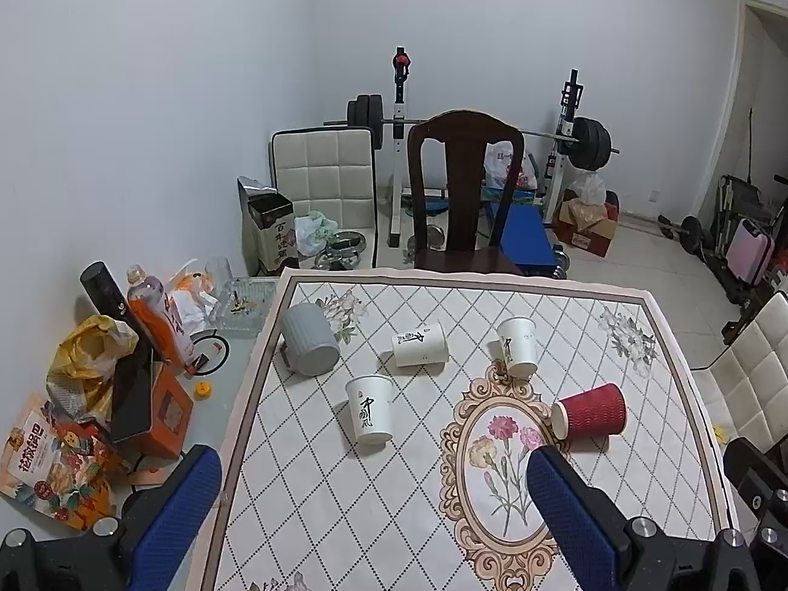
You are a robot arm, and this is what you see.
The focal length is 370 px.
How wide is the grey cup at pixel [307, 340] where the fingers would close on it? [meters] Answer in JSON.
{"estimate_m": 0.086}
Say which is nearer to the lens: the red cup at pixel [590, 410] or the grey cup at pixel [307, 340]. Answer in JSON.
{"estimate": "red cup"}
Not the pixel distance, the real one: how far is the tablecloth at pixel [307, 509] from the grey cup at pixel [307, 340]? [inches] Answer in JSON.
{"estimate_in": 10.6}
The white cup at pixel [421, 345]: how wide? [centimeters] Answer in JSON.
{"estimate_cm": 6.2}
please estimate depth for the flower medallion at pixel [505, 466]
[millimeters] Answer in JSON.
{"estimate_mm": 515}
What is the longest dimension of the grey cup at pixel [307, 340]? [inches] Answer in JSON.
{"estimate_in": 5.1}
